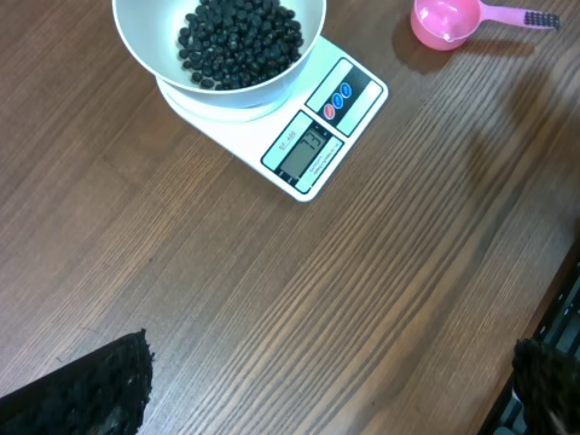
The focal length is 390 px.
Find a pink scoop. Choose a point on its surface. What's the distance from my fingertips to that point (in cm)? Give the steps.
Where the fingertips would meet: pixel (338, 357), depth ≈ 9.5 cm
Pink scoop: pixel (446, 19), depth ≈ 41.8 cm
Ahead = object depth - fingertip depth = 41.8 - 9.5 = 32.3 cm
Right of the fingertips ≈ 11.3 cm
Down from the fingertips ≈ -24.7 cm
Straight-line distance = √(ahead² + right² + down²) = √(32.3² + 11.3² + (-24.7)²) = 42.2 cm
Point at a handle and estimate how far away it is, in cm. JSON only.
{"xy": [527, 18], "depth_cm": 41.9}
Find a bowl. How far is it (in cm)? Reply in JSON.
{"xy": [151, 22], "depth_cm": 34.0}
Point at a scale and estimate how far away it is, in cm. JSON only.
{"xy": [290, 137], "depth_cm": 37.9}
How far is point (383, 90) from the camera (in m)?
0.403
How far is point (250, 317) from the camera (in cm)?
36.9
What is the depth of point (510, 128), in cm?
42.8
